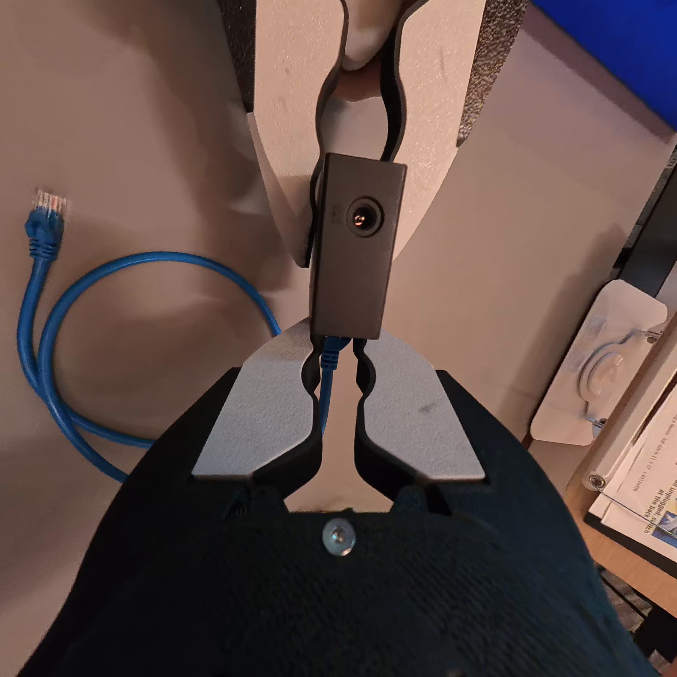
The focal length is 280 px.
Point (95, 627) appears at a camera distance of 4 cm.
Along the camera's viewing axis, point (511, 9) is 9 cm out.
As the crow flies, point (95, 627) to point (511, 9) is 18 cm.
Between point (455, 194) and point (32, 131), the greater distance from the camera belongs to point (455, 194).
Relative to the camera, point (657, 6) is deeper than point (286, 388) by 11 cm.
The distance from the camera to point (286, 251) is 22 cm.
